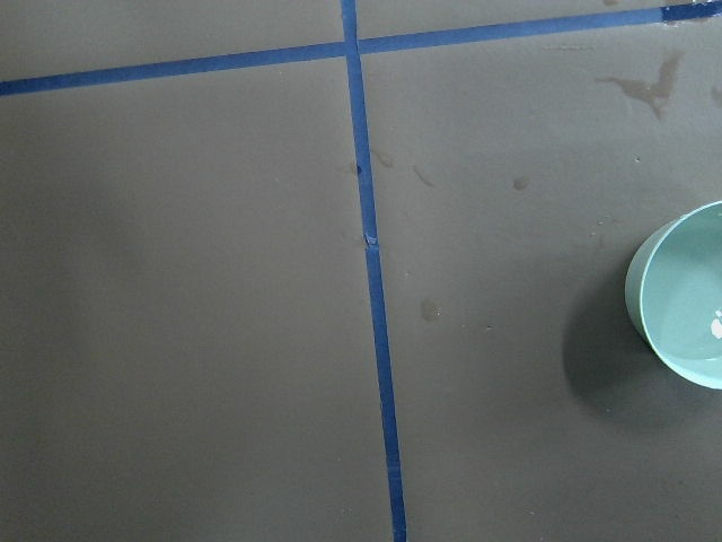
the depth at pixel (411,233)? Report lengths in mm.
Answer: About 367 millimeters.
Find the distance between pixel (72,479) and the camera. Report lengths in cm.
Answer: About 38.2 centimeters.
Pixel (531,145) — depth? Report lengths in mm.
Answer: About 361 millimeters.
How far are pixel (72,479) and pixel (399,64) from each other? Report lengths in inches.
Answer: About 14.9 inches.
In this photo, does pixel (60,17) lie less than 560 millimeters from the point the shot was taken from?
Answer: Yes.
